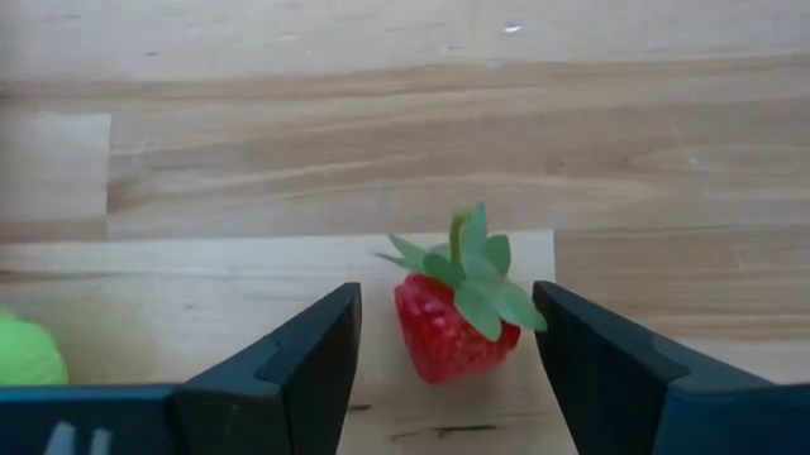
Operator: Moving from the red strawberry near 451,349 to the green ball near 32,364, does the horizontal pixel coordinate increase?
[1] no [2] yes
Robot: 1
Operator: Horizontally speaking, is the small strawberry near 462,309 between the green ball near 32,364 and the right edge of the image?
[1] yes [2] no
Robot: 1
